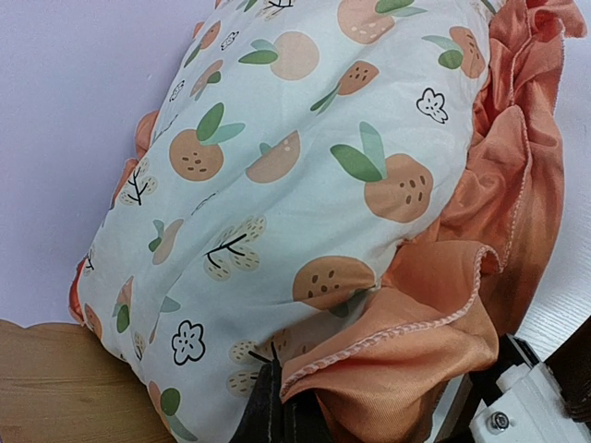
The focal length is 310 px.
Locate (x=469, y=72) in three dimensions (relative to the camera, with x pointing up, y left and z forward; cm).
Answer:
(9.3, -11.8, 16.6)

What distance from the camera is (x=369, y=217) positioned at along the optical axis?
14.2 centimetres

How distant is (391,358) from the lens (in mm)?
83

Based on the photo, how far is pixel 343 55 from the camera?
0.595ft

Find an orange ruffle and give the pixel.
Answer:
(434, 305)

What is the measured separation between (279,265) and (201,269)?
46 mm

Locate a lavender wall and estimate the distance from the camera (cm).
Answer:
(64, 111), 35.1 cm

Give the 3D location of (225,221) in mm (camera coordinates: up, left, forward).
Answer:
(-3, 33, 169)

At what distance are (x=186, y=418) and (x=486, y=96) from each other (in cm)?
28.4

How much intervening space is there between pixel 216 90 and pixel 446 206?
0.553 ft

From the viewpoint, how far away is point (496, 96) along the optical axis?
18.0 cm

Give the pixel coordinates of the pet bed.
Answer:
[54, 388]

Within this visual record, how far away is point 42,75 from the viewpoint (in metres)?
0.304

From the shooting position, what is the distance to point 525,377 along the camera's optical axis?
0.261 feet

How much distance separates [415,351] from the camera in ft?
0.276

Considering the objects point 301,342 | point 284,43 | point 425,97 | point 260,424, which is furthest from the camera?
point 284,43

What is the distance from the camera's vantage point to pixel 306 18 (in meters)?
0.187

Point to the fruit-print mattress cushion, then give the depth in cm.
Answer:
[277, 185], 16.2 cm

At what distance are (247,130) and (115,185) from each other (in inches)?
14.69

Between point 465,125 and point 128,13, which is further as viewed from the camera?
point 128,13

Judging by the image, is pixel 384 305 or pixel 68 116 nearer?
pixel 384 305
